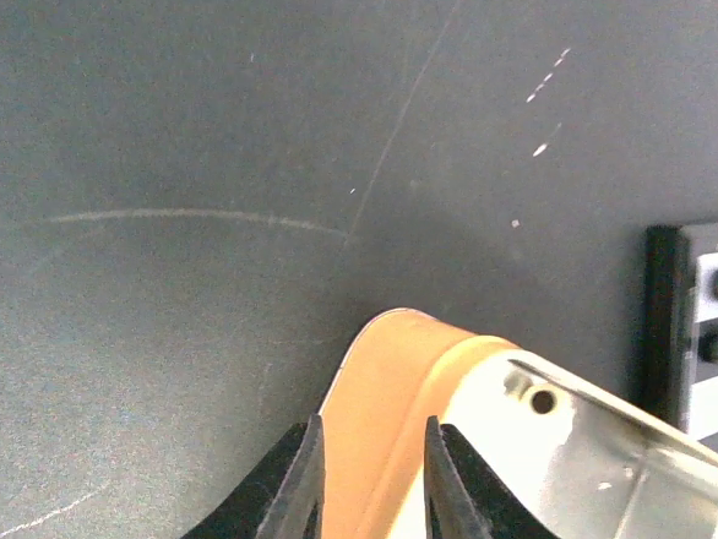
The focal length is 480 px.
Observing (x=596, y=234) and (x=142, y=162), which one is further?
(x=596, y=234)

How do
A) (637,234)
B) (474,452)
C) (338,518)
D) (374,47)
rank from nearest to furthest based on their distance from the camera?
(474,452)
(338,518)
(374,47)
(637,234)

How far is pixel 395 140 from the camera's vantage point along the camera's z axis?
16.4 cm

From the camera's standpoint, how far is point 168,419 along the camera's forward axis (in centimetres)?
14.1

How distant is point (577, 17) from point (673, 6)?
6.4 centimetres

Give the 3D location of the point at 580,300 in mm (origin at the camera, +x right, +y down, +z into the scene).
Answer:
(99, 14, 210)

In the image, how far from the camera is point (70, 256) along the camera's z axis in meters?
0.127

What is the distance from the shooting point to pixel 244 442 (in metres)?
0.151

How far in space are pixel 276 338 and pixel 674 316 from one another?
0.616 feet

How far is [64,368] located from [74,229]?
37 millimetres

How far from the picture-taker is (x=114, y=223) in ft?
0.429

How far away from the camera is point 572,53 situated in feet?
0.639

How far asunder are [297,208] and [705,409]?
23.2 centimetres

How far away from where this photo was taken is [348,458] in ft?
0.440

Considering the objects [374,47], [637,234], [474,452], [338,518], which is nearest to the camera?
[474,452]

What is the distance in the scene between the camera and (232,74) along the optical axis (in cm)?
14.0

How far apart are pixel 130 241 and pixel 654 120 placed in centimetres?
22.8

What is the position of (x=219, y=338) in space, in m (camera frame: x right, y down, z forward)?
(-0.042, 0.021, 0.145)

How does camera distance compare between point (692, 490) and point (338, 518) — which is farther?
point (692, 490)

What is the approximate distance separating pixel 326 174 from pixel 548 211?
3.89 inches

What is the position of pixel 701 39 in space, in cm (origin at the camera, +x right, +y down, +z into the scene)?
(16.7, -11.2, 23.0)

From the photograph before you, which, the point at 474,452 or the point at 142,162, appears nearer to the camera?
the point at 474,452

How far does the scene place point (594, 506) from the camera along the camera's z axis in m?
0.225
